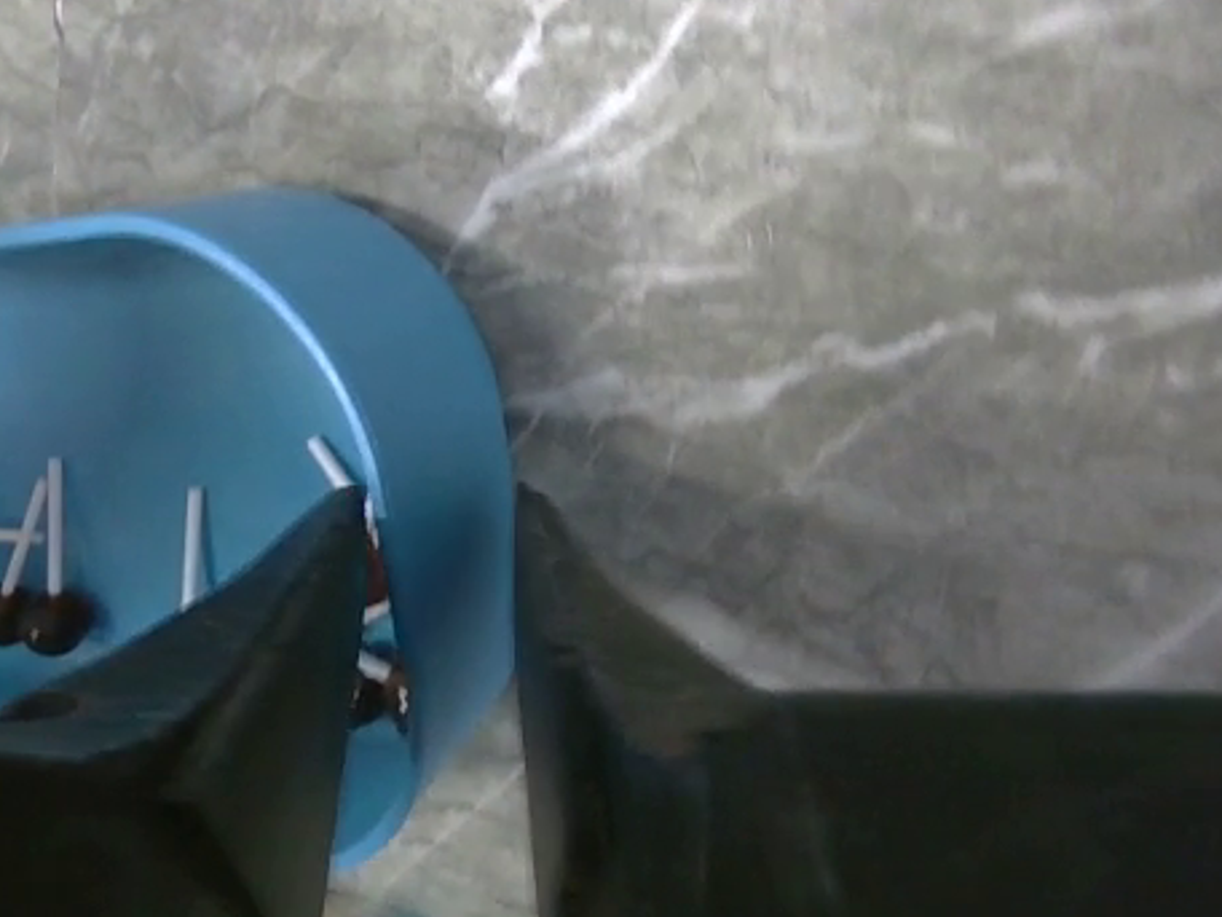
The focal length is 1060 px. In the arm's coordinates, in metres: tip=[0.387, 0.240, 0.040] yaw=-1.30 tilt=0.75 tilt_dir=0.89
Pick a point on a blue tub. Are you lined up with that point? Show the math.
Blue tub: at (170, 349)
Where the gripper would land, going straight down: (514, 459)
Offset right in the image: about -0.066 m
Offset up in the image: about 0.012 m
Image right, in the arm's axes = (cos(yaw), sin(yaw)) = (cos(-1.30), sin(-1.30)) = (0.267, -0.964)
Image up, in the arm's axes = (-sin(yaw), cos(yaw)) = (0.964, 0.267)
Move = offset right * image right + offset up * image up = -0.066 * (0.267, -0.964) + 0.012 * (0.964, 0.267) = (-0.006, 0.067) m
Target = tip + move = (0.387, 0.240) + (-0.006, 0.067) = (0.381, 0.307) m
Distance to move = sqrt((-0.006)^2 + 0.067^2) = 0.067 m
Lined up (within 0.02 m)? 0.067 >= 0.02, so no
